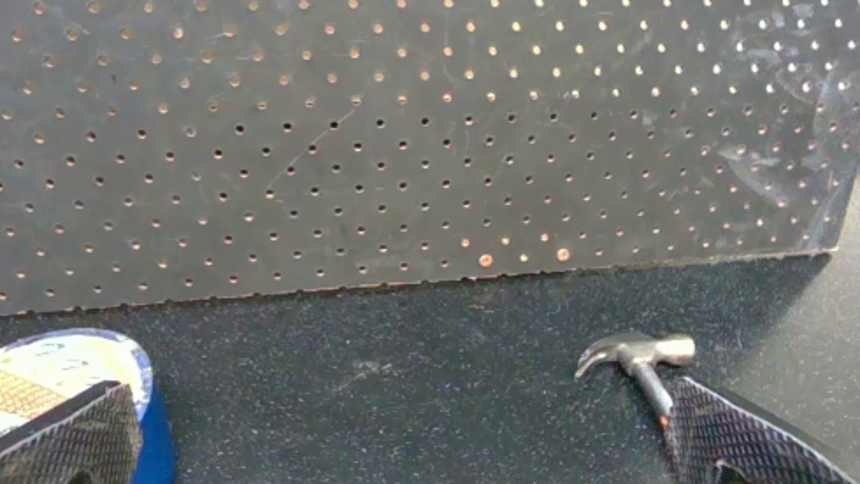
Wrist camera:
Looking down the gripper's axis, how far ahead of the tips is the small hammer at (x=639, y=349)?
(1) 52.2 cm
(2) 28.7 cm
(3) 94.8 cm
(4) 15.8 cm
(4) 15.8 cm
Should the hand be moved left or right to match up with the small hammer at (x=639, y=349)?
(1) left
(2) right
(2) right
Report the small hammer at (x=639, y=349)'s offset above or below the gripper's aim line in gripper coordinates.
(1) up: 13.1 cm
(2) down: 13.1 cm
(2) down: 13.1 cm
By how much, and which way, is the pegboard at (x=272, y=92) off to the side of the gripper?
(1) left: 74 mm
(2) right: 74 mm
(1) left: 74 mm
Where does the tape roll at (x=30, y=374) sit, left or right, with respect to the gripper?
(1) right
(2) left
(2) left
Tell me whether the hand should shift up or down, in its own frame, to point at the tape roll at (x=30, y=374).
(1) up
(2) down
(2) down
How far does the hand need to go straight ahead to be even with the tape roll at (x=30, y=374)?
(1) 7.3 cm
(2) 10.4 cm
(2) 10.4 cm
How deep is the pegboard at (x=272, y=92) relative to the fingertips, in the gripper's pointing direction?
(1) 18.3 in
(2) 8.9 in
(2) 8.9 in
